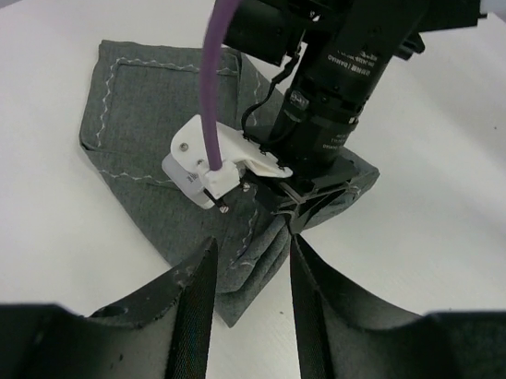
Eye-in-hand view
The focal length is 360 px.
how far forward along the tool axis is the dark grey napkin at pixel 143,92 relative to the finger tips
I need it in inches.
11.2 inches
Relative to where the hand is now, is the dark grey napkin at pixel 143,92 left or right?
left
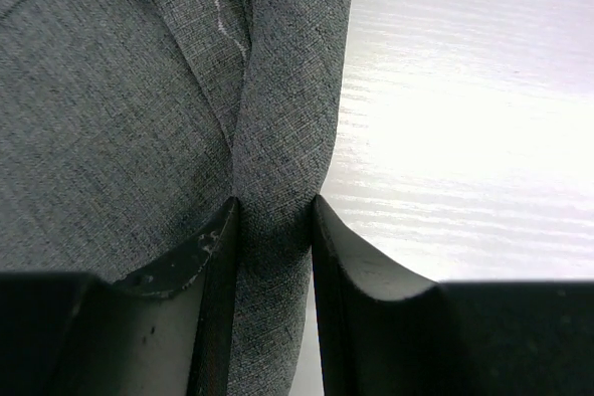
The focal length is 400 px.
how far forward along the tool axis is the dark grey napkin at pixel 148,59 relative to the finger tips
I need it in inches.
2.2 inches
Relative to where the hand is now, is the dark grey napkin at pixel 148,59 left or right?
left
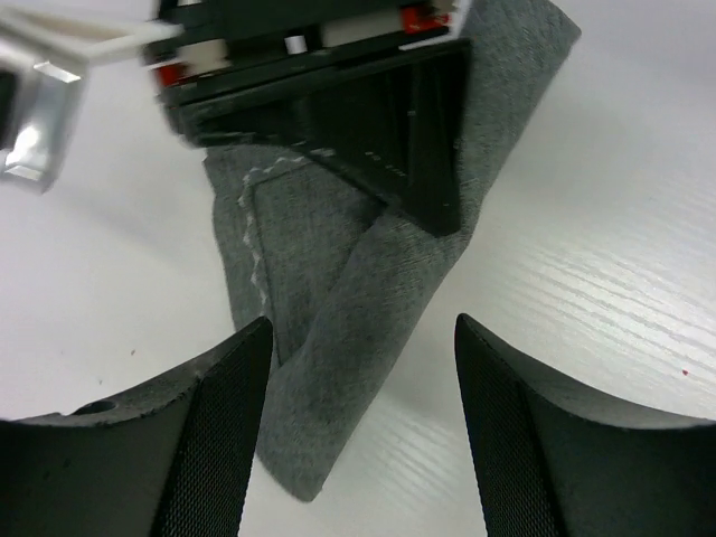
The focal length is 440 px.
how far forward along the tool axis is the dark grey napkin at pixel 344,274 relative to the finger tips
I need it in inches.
2.2 inches
